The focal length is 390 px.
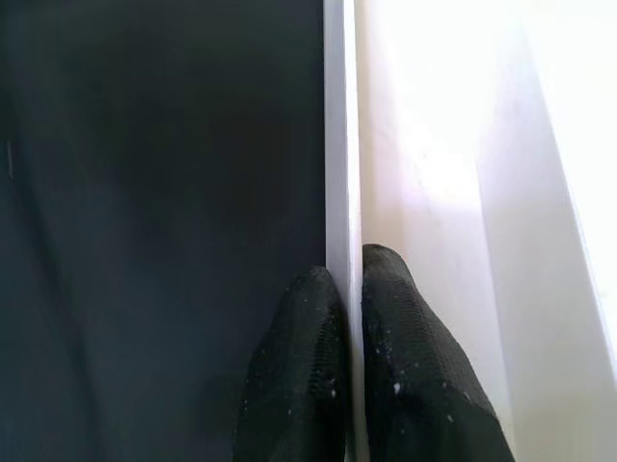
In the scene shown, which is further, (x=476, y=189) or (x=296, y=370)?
(x=476, y=189)

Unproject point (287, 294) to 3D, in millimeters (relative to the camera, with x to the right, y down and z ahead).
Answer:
(-4, 13, 77)

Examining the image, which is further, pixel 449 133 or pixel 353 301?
pixel 449 133

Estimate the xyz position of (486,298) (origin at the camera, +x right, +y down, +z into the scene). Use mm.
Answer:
(63, 26, 138)

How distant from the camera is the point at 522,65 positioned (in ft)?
0.56

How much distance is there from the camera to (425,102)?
0.533 ft

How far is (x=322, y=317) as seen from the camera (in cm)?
6.8

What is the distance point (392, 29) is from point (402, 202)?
3.28 inches

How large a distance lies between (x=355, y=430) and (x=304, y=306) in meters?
0.03

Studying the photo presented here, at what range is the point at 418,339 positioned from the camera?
62 millimetres

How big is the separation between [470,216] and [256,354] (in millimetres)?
109

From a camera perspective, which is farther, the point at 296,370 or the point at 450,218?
the point at 450,218

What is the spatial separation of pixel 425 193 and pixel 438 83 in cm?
5.3

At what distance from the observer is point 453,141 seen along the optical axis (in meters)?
0.16

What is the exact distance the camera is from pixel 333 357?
63 mm

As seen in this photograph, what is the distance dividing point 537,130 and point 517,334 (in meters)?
0.08

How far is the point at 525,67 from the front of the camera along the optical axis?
0.557ft

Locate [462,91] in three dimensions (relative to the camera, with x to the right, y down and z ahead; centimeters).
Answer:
(6.5, -5.7, 16.5)

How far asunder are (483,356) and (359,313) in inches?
3.05

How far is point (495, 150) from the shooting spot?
15.7 cm

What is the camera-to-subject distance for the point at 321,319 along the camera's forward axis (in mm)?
68
